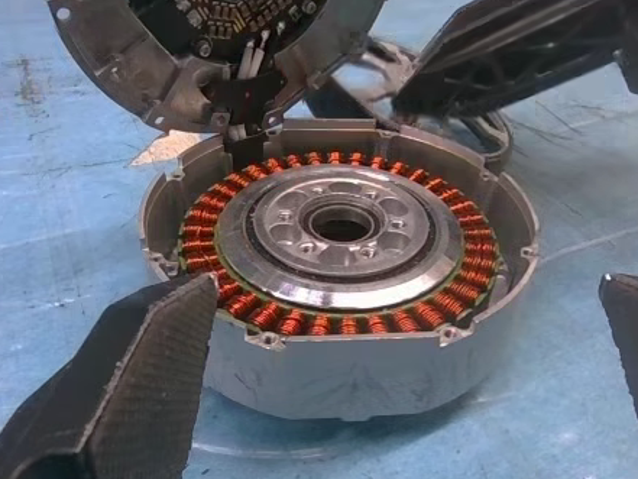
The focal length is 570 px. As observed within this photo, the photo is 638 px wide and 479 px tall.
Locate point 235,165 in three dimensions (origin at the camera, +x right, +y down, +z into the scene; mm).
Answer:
(-23, -21, 165)

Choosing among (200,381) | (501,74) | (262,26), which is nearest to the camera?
(200,381)

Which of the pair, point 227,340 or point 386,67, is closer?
point 227,340

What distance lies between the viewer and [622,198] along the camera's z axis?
0.674ft

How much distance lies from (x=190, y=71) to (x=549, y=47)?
0.10m

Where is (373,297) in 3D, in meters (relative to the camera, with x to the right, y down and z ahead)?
(0.012, 0.012, 0.121)

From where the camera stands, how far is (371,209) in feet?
0.48

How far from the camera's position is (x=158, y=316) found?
0.257ft

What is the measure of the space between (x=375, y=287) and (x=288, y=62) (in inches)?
2.88

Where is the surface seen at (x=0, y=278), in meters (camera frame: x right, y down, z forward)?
(-0.089, 0.011, 0.165)

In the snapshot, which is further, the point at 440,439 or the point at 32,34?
the point at 32,34

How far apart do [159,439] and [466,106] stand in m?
0.15

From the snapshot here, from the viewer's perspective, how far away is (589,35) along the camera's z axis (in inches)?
6.40

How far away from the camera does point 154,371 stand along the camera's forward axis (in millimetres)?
75

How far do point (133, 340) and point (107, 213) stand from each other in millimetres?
129

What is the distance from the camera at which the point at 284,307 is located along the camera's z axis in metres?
0.12

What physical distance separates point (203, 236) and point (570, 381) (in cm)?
9.7

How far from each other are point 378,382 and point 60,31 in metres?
0.10

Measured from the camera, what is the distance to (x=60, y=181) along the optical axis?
20.6 centimetres

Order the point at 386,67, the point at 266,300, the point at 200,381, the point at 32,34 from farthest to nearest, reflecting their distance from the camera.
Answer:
the point at 32,34
the point at 386,67
the point at 266,300
the point at 200,381

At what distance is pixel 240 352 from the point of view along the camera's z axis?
0.349ft

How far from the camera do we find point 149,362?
74 millimetres
